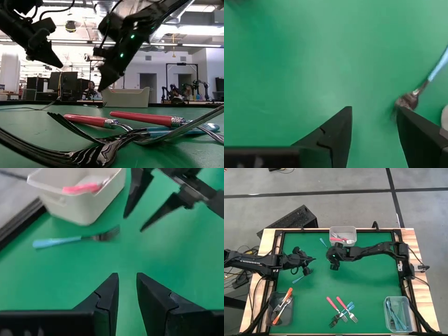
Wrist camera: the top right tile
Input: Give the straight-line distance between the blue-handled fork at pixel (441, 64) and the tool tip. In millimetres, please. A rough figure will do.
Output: 150 mm
